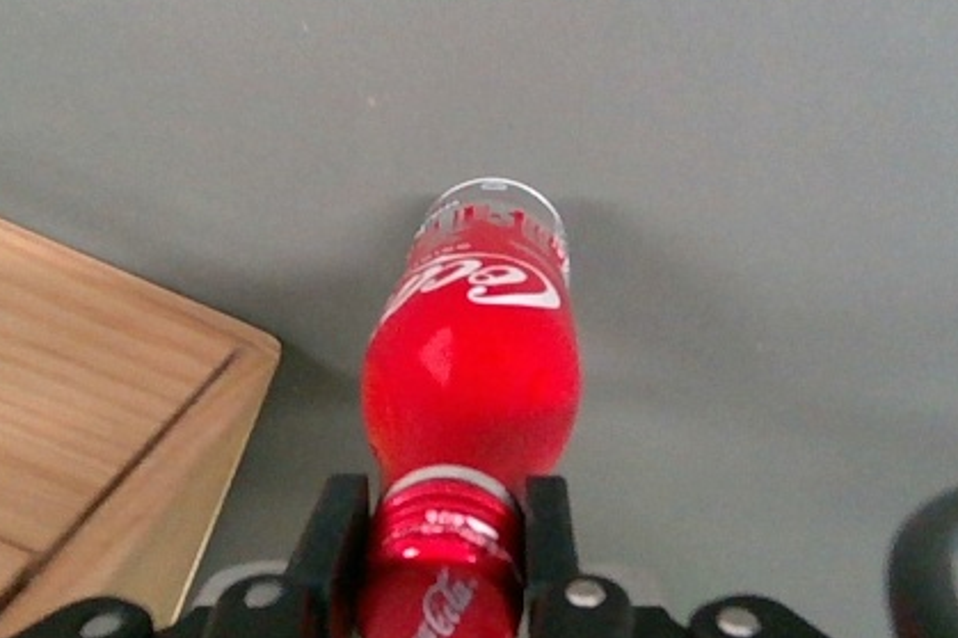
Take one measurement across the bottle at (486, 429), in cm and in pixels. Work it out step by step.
Actual span ≈ 4.4 cm
Opposite edges: (366, 428), (569, 431)
Apparent span = √((569 - 366)² + (431 - 428)²) = 203 px
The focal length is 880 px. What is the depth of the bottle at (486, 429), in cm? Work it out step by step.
Distance = focal length × actual span / apparent span = 880 × 4.4 / 203 = 19.1 cm
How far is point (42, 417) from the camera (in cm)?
26.3
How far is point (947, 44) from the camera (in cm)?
33.9
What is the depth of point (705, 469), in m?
0.390
